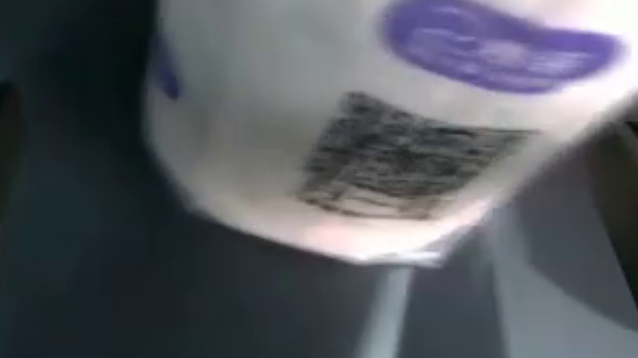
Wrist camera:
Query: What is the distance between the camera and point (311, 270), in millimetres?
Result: 142
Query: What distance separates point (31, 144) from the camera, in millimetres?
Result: 143
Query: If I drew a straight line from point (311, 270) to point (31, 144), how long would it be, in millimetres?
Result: 63
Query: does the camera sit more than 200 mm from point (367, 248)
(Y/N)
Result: N
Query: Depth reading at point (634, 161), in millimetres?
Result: 111
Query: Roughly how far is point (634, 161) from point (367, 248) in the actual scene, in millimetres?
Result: 46
